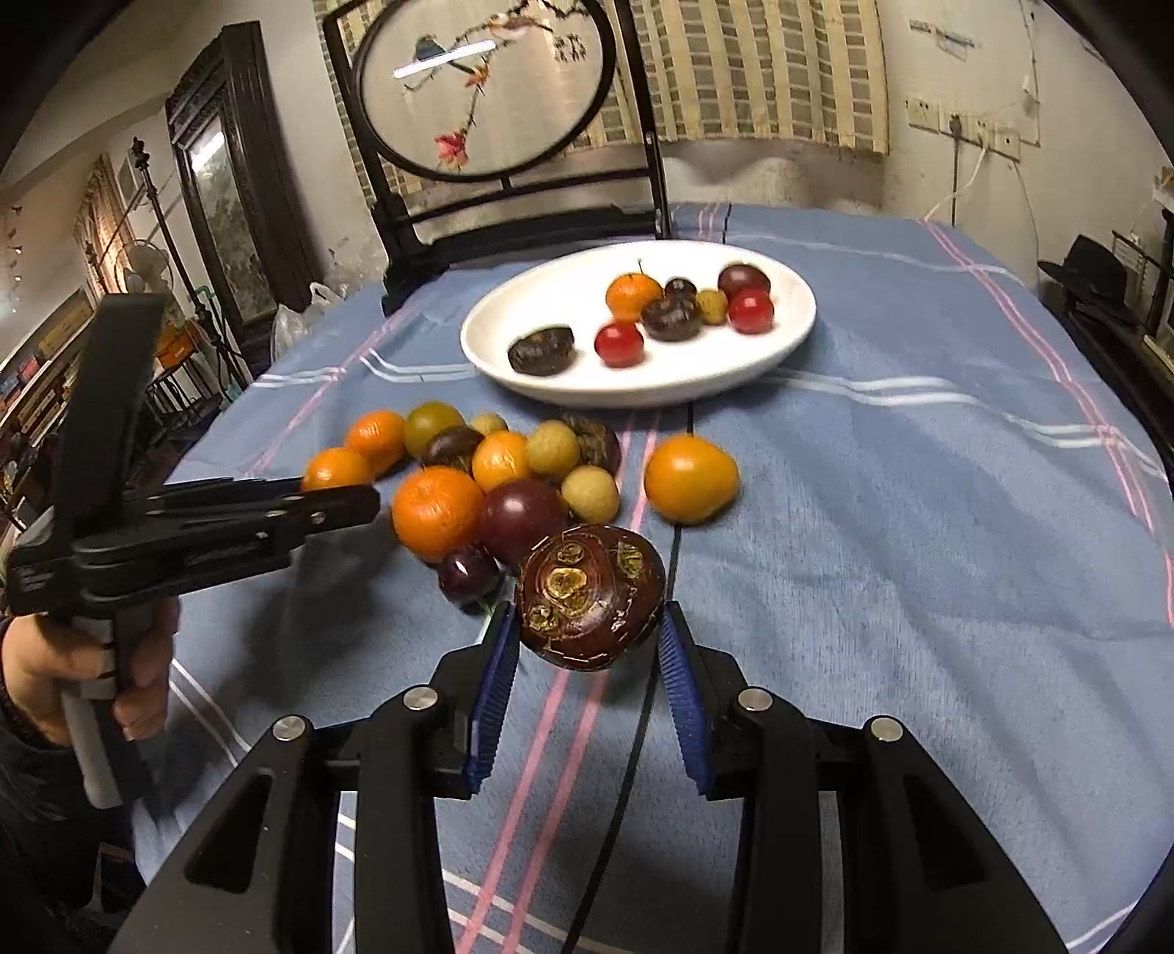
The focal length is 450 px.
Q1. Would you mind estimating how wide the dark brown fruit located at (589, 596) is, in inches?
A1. 1.5 in.

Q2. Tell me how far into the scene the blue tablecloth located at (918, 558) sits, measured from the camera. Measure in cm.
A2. 15.7 cm.

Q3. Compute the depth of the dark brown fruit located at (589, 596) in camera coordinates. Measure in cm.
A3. 11.0 cm.

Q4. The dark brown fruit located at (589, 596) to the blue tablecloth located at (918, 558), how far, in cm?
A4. 15.0 cm.

